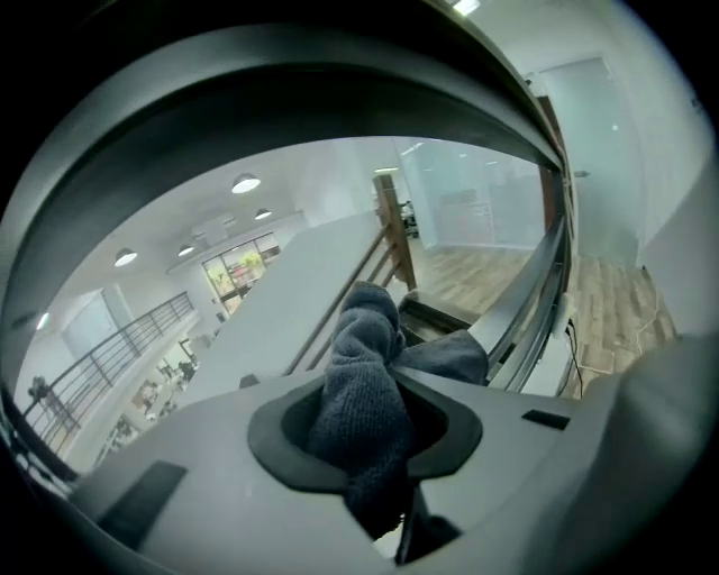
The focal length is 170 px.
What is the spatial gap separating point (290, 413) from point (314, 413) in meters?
0.018

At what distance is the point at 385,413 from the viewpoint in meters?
0.068

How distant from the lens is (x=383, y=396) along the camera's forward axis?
7.2 cm

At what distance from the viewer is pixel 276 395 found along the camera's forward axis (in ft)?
0.232

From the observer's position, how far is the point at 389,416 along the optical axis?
68 millimetres

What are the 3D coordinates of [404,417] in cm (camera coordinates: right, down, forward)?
(2.2, 6.5, 6.9)

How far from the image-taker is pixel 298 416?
65mm

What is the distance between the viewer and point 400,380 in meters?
0.084

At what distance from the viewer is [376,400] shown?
7.1 centimetres

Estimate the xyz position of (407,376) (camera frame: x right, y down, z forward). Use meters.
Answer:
(0.026, 0.052, 0.088)

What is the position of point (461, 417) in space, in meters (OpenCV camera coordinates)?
(0.041, 0.054, 0.054)

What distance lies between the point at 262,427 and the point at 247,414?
0.014m

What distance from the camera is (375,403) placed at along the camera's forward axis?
0.070 meters

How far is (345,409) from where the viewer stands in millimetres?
68
